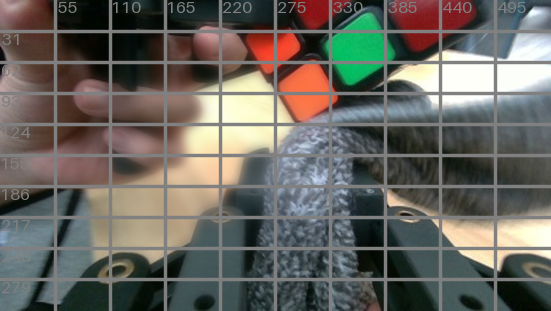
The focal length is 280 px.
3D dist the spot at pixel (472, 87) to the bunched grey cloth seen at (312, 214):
42.1 cm
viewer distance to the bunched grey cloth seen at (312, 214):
6.8 cm
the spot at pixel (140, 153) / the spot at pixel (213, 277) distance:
11.3 cm
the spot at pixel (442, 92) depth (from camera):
37.8 cm
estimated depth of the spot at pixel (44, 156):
15.2 cm
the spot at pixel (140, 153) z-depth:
14.5 cm
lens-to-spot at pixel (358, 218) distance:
7.4 cm
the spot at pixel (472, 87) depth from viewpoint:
38.1 cm
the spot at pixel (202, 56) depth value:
14.1 cm
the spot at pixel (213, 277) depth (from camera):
5.1 cm
